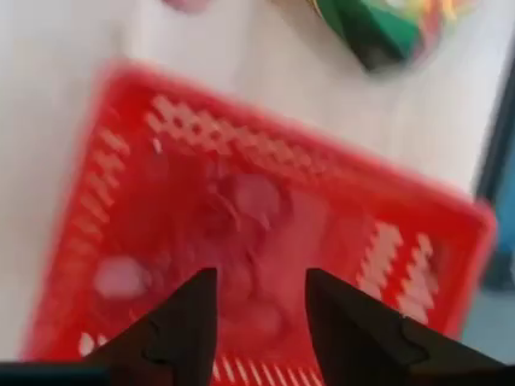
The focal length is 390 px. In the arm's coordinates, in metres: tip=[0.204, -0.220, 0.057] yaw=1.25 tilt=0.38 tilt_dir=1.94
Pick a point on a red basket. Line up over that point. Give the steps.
Red basket: at (214, 188)
Going straight down, the gripper lands at: (207, 247)
Gap right in the picture: about 0.003 m
Gap up in the picture: about 0.026 m
Picture right, in the arm's axes = (cos(yaw), sin(yaw)) = (cos(1.25), sin(1.25)) = (0.315, 0.949)
Picture up, in the arm's axes = (-sin(yaw), cos(yaw)) = (-0.949, 0.315)
Move = gap right * picture right + gap up * picture up = 0.003 * (0.315, 0.949) + 0.026 * (-0.949, 0.315) = (-0.024, 0.011) m
Goal = tip + move = (0.204, -0.220) + (-0.024, 0.011) = (0.180, -0.209) m
Distance to move = sqrt((-0.024)^2 + 0.011^2) = 0.026 m
Lined up to begin with (within 0.02 m)? 0.026 >= 0.02, so no
